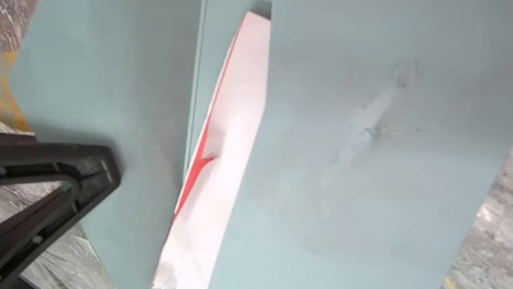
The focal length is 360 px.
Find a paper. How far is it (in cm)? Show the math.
Position in the image: (206, 201)
Endpoints: (196, 148), (247, 164)
Size in the image = sqrt((247 - 196)^2 + (164 - 148)^2) = 53 px
True size: about 2.3 cm
Distance from the camera = focal length * true size / size in the image = 360 * 2.3 / 53 = 15.6 cm
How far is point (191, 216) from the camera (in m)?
0.16
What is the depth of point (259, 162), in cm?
15.5
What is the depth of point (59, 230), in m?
0.12
